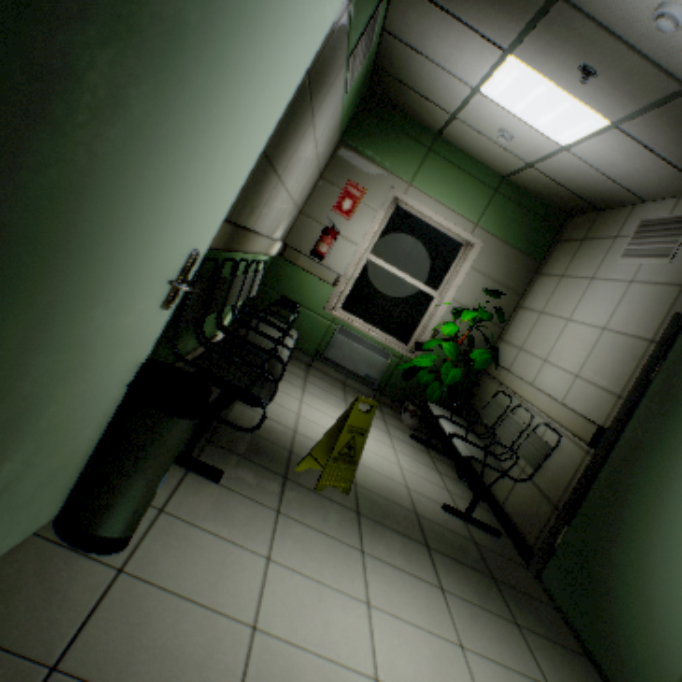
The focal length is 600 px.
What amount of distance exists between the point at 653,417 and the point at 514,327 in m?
3.57

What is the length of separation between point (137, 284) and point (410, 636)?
6.33ft

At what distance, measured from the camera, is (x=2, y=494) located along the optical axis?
5.50 ft

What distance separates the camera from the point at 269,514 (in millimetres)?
3121

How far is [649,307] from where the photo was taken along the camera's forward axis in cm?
454

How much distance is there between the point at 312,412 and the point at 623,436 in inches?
106

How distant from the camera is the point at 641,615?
3.08 meters

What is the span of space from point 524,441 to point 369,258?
11.0 feet

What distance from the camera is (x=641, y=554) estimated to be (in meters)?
3.30

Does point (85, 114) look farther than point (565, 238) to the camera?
No

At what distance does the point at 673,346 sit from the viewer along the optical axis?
12.9 ft

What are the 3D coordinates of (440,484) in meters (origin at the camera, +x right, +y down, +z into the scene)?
(0.91, 1.29, 5.34)

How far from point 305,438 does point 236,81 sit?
3.38 metres

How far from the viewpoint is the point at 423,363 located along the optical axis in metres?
6.80

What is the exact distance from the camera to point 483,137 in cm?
641

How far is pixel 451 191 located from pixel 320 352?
2.62 meters

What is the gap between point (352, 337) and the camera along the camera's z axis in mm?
7543

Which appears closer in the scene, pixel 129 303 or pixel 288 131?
pixel 129 303

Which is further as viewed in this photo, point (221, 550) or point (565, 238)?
point (565, 238)

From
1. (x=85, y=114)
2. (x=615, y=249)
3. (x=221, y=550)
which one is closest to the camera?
(x=85, y=114)

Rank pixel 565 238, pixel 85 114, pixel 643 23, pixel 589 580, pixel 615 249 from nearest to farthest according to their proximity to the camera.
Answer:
pixel 85 114 → pixel 643 23 → pixel 589 580 → pixel 615 249 → pixel 565 238

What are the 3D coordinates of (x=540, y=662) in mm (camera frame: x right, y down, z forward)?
(1041, 1657, 3013)

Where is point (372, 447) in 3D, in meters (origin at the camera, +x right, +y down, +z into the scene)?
(0.31, 0.95, 5.40)
